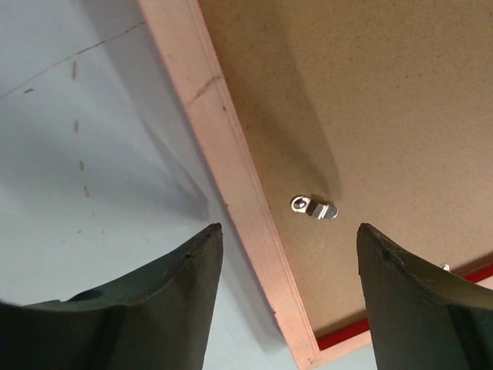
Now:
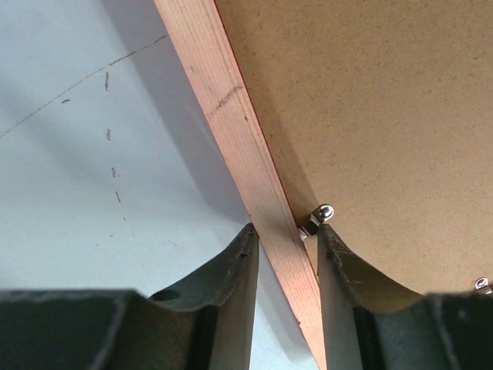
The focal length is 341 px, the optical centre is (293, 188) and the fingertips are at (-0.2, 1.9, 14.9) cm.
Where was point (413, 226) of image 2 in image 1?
[382, 216]
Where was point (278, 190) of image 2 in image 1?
[254, 180]
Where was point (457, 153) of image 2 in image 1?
[422, 146]
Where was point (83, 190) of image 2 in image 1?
[48, 184]
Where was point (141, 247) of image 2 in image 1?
[111, 242]
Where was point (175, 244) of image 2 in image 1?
[147, 239]
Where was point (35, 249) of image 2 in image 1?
out of view
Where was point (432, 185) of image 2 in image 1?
[400, 176]
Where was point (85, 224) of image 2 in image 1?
[50, 220]
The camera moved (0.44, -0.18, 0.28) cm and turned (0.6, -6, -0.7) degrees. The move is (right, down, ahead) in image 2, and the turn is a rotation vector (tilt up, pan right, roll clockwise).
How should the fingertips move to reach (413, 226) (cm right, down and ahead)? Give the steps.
Same point in image 1: (382, 216)
Lens distortion: small
Corrected for the turn = (382, 216) rotated by (-0.6, 6, 0.7) degrees = (421, 222)
Shift in x = 421 - 413 = 8 px, too small to triangulate
Depth ≈ 17.1 cm
Right of the camera = (x - centre x) × depth / focal length = (413 - 293) × 17.1 / 341 = 6.0 cm
Down from the camera = (y - centre y) × depth / focal length = (226 - 188) × 17.1 / 341 = 1.9 cm
Offset = (right, down, depth) - fingertips = (6.0, 1.9, 17.1) - (-0.2, 1.9, 14.9) = (6.2, 0.0, 2.2) cm
Would the fingertips close on that exact spot? no
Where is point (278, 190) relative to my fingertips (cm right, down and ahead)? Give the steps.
Same point in image 1: (254, 180)
Lens distortion: small
Corrected for the turn = (254, 180) rotated by (-0.6, 6, 0.7) degrees = (290, 183)
Shift in x = 290 - 278 = 12 px
Pixels from centre = 290 - 293 = -3 px
Depth = (focal length × move right - pixels from centre × move ahead) / shift = (341 × 0.44 - (-3) × 0.28) / 12 = (150.04 - (-0.84)) / 12 = 150.88 / 12 = 12.6 cm
Right of the camera = (x - centre x) × depth / focal length = (278 - 293) × 12.6 / 341 = -0.6 cm
Down from the camera = (y - centre y) × depth / focal length = (190 - 188) × 12.6 / 341 = 0.1 cm
Offset = (right, down, depth) - fingertips = (-0.6, 0.1, 12.6) - (-0.2, 1.9, 14.9) = (-0.4, -1.8, -2.3) cm
Would the fingertips close on that exact spot? no
